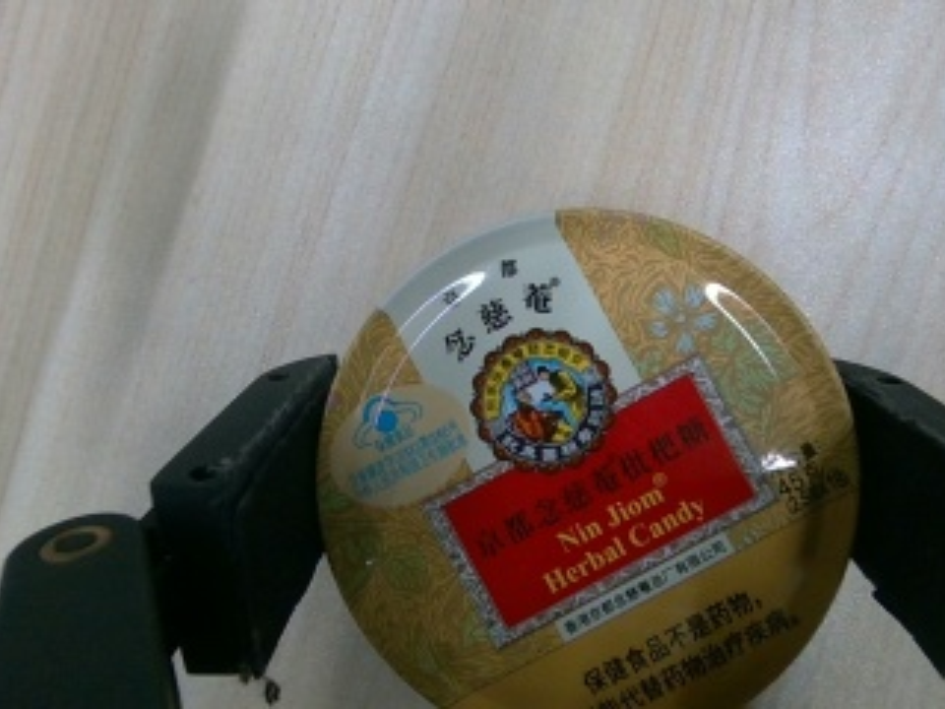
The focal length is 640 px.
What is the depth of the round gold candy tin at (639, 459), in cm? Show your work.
Real size: about 6.2 cm
Opposite edges: (320, 459), (854, 459)
Apparent size = 854 - 320 = 534 px
Depth = focal length * real size / apparent size = 640 * 6.2 / 534 = 7.4 cm
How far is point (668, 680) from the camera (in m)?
0.07
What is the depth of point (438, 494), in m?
0.07
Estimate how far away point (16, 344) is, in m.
0.11
